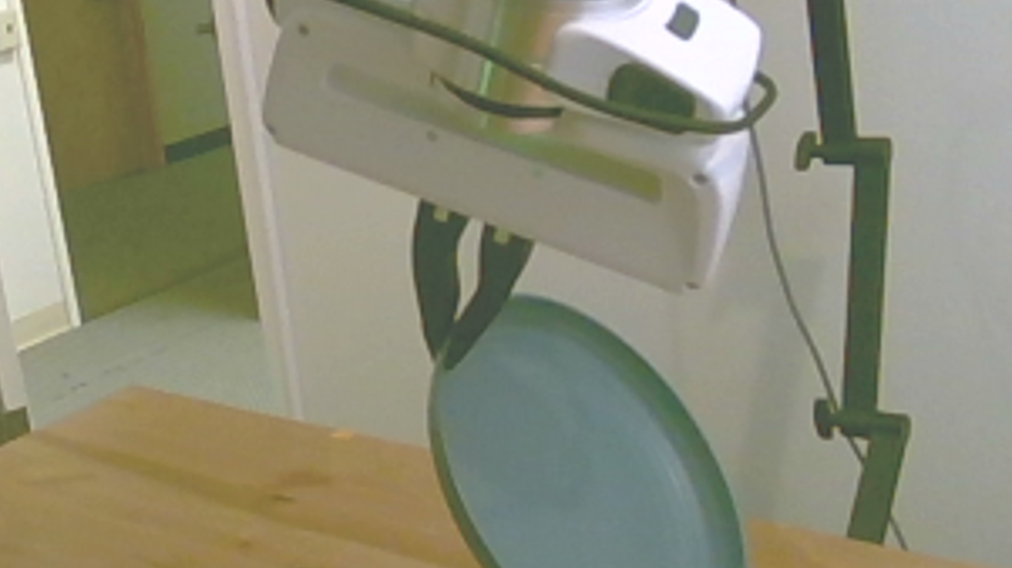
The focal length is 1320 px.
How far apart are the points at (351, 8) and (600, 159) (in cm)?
11.4
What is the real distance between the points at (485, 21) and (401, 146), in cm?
9.4
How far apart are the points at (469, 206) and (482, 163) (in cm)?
2.5
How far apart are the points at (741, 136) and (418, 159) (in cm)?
12.8
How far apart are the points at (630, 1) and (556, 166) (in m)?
0.080
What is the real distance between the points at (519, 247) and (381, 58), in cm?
10.1
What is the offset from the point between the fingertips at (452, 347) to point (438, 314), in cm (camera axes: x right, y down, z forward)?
-0.8, -1.7, -2.4
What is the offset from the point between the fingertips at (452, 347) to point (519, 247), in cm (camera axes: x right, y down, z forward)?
2.2, -4.8, -6.8
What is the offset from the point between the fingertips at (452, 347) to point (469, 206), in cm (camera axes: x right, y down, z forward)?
0.0, -6.5, -7.6
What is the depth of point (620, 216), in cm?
51.5
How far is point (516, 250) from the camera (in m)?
0.557
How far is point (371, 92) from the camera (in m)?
0.537
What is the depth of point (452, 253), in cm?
57.4
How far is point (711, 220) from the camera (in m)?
0.492
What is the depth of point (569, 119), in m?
0.497
